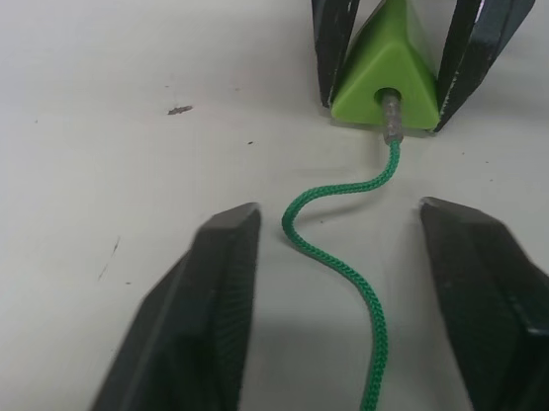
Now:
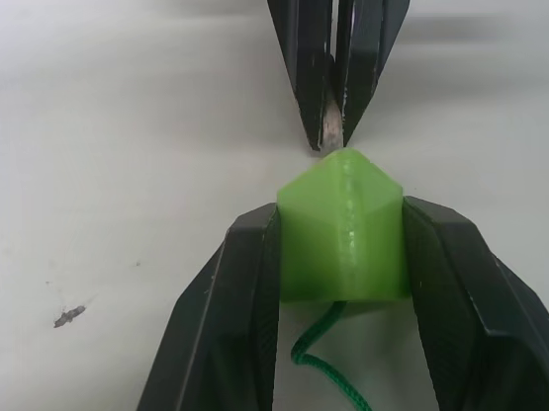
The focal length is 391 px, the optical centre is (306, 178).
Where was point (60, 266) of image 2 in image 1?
[176, 82]
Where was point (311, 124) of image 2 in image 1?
moved
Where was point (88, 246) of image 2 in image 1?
[199, 73]
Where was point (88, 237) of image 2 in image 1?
[200, 68]
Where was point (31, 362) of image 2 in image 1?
[146, 133]
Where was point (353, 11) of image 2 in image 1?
moved
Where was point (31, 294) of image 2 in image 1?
[151, 94]
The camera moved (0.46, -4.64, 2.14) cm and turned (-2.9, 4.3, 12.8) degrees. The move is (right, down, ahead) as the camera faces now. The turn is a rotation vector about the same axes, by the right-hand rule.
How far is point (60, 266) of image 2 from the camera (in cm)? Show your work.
In image 1: (176, 82)
Lens distortion: small
Corrected for the turn = (176, 82) rotated by (2.9, -4.3, -12.8) degrees = (120, 94)
Disparity in y = 94 - 266 = -172 px
Pixels from centre = 94 - 178 = -84 px
Depth = (focal length * move down - pixels from centre * move ahead) / disparity = (391 * (-4.64) - (-84) * 2.14) / (-172) = (-1814.24 - (-179.76)) / (-172) = -1634.48 / (-172) = 9.5 cm
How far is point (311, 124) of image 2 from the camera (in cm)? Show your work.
In image 1: it moved, so can't triangulate
Depth by eye: about 10.0 cm
